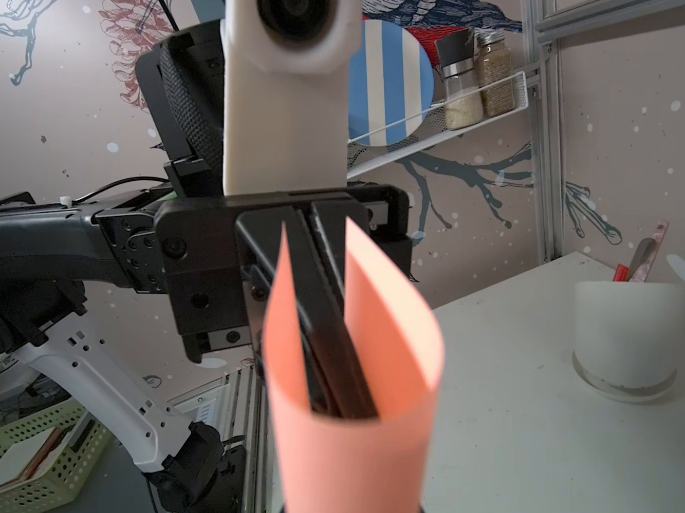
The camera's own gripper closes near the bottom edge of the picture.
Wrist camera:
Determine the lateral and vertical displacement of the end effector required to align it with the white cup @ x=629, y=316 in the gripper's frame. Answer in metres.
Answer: right 0.316 / down 0.112
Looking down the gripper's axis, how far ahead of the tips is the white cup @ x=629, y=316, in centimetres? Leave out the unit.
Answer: 27.9
